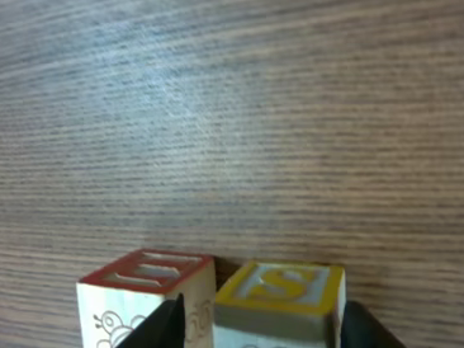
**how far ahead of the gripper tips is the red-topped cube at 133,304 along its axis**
1.2 centimetres

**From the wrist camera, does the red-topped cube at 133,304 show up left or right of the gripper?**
left

